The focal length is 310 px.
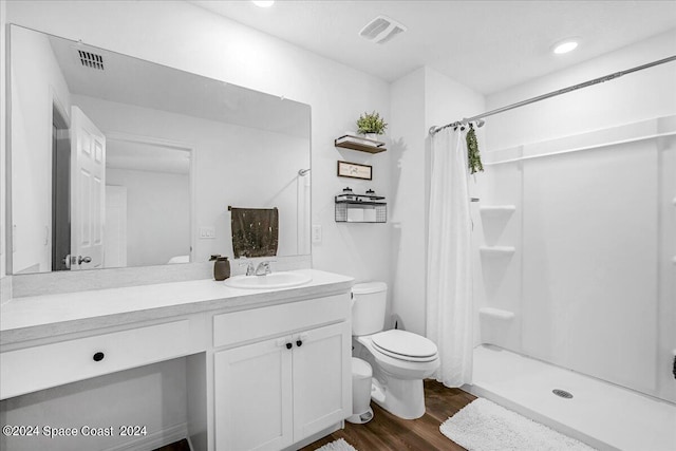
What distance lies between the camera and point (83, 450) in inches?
59.9

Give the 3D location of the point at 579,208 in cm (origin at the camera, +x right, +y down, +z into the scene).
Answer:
(189, -13, 244)

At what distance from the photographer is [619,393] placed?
2121mm

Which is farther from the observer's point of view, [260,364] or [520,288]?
[520,288]

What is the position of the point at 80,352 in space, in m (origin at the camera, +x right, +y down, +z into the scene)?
(-0.90, 0.45, 1.10)

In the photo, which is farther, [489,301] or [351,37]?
[489,301]

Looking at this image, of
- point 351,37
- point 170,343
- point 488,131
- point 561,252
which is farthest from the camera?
point 488,131

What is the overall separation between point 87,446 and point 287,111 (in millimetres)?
2157

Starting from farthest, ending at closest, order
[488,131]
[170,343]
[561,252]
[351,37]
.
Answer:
[488,131] > [561,252] > [351,37] > [170,343]

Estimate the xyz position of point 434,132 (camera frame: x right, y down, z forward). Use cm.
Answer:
(76, -73, 245)

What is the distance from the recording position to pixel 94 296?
55.3 inches

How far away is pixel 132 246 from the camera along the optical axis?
1.63 metres

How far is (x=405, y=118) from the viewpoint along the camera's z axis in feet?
8.57

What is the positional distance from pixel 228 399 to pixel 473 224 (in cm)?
240

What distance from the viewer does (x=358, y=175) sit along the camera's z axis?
8.18 ft

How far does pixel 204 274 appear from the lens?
5.98ft

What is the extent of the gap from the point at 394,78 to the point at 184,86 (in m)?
1.70

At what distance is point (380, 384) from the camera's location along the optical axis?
222 cm

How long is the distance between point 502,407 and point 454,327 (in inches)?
21.7

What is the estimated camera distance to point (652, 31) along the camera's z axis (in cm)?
202

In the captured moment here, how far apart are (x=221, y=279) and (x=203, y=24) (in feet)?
4.87

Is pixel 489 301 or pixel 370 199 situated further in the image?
pixel 489 301

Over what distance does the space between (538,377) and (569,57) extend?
2.43 m
